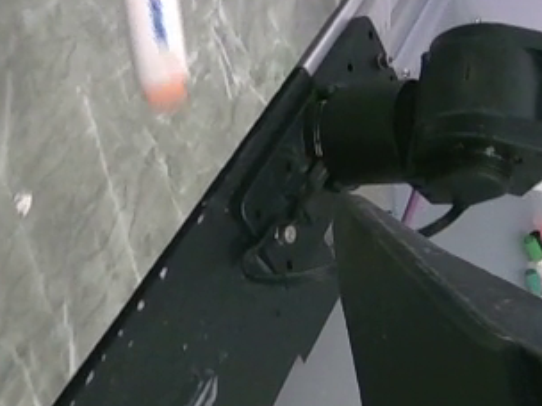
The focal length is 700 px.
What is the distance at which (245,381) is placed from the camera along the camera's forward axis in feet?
1.28

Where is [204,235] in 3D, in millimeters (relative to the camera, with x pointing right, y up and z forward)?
(-36, -17, 369)

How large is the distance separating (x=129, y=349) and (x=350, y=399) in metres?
0.19

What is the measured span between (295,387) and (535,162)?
7.37 inches

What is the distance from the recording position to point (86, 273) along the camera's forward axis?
31.1 centimetres

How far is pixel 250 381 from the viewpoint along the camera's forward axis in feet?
1.29

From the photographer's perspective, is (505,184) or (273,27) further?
(273,27)

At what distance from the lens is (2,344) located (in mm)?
278

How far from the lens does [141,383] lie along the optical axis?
33.4 centimetres

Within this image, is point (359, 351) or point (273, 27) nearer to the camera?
point (359, 351)

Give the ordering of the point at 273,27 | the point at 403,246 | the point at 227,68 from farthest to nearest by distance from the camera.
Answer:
the point at 273,27 > the point at 227,68 > the point at 403,246

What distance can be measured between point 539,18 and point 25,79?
523 millimetres

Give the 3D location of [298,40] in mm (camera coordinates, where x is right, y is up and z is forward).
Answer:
(17, 105, 446)

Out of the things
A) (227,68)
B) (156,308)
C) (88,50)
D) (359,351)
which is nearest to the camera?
(359,351)

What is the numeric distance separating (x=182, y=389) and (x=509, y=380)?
29.8cm

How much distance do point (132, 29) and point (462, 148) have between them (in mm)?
234

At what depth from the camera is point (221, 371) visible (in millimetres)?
376

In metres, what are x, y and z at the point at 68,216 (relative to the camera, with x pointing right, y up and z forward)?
(-0.090, -0.006, 0.304)

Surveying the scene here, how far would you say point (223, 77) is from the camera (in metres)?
0.39

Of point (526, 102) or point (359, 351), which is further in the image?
point (526, 102)

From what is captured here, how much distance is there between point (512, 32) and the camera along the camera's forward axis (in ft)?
1.16

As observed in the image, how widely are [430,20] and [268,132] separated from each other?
24.7 cm

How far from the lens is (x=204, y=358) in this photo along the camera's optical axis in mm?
366
